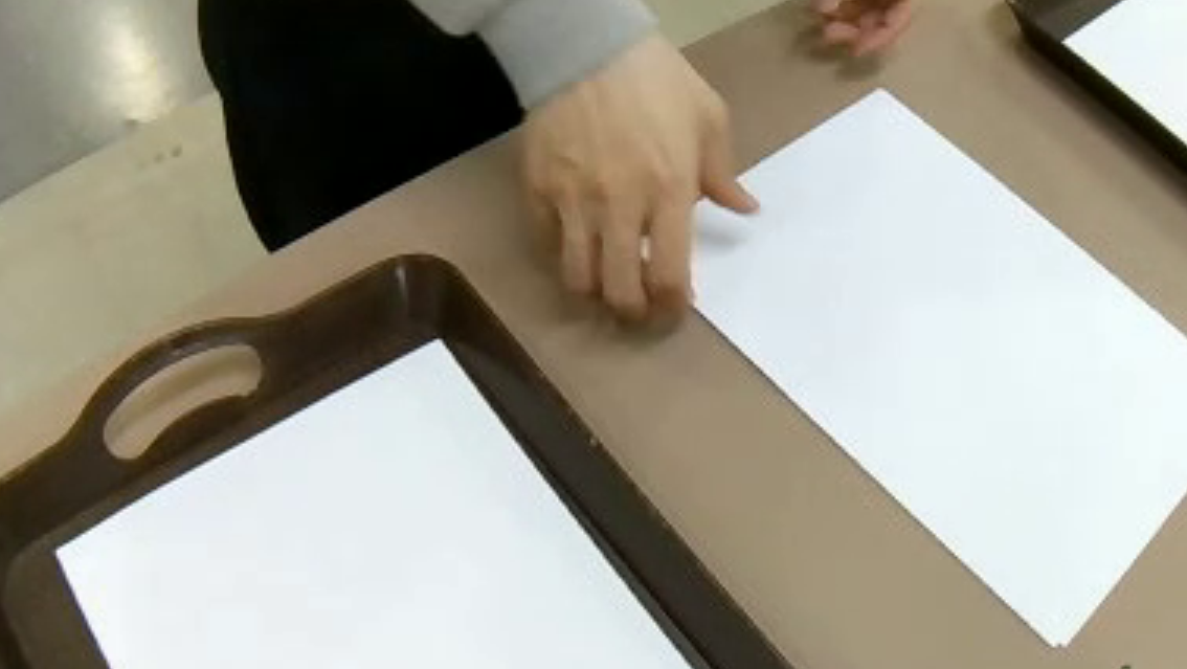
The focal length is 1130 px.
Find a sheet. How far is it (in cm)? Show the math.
Position in the image: (993, 375)
Edges: (751, 169), (1160, 527)
Apparent size = sqrt((1160 - 751)^2 + (527 - 169)^2) = 544 px
Actual size ≈ 29.8 cm
Depth = focal length * actual size / apparent size = 1130 * 29.8 / 544 = 61.9 cm
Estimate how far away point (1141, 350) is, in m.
0.62
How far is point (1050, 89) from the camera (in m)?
0.72
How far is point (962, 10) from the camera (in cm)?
75.2
